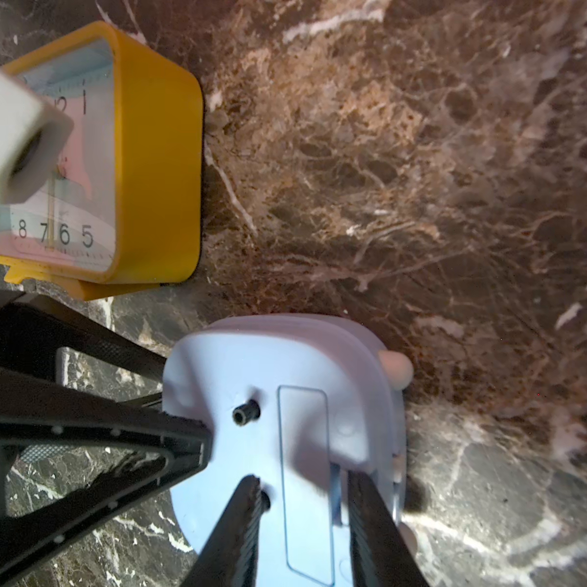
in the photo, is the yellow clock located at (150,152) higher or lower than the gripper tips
Higher.
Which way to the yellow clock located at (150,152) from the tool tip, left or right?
Left.
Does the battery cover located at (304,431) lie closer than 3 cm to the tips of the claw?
Yes.
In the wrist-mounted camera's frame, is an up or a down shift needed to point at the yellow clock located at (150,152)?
Up.
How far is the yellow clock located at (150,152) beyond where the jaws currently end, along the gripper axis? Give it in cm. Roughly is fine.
~9 cm.
